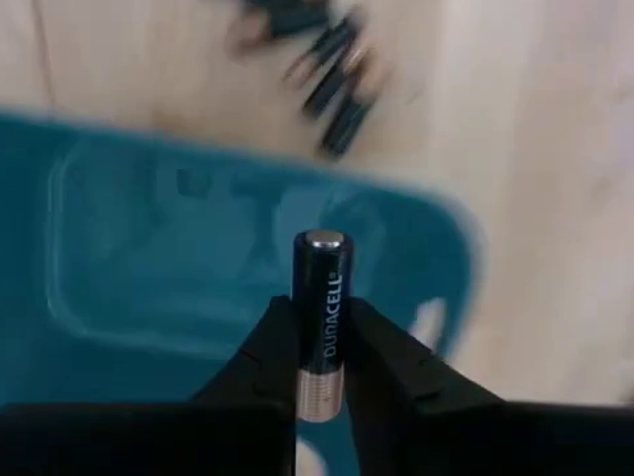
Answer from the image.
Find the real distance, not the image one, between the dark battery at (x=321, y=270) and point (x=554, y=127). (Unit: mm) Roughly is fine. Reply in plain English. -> That's roughly 193 millimetres.
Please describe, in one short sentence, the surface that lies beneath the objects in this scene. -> The objects rest on a pale, wood-like surface.
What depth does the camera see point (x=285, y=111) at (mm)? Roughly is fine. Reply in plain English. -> Somewhere near 210 millimetres.
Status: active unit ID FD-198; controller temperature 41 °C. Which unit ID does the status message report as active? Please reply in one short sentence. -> The active unit ID is FD-198.
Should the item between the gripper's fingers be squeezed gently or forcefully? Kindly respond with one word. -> Gently
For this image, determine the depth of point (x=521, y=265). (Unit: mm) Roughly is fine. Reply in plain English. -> Looks like 252 millimetres.
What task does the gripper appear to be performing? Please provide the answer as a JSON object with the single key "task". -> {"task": "moving a battery"}
